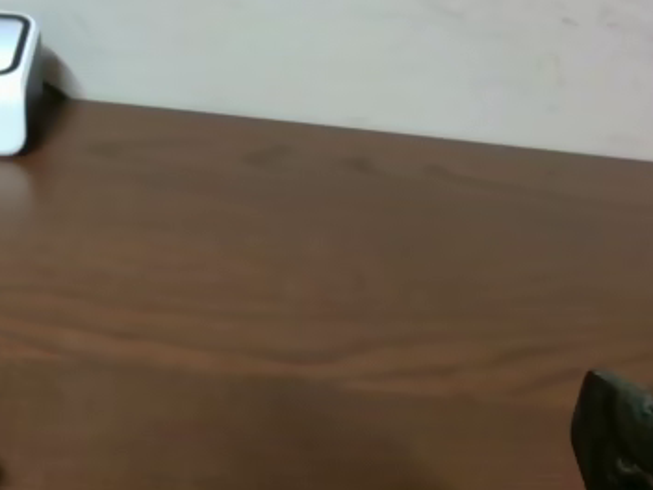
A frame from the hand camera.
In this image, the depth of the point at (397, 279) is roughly 41.5 cm.
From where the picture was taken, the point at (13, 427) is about 26.7 cm away.
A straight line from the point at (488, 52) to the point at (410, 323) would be 32.9 cm long.
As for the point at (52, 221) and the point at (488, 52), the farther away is the point at (488, 52).
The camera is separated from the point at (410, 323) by 37.8 cm.
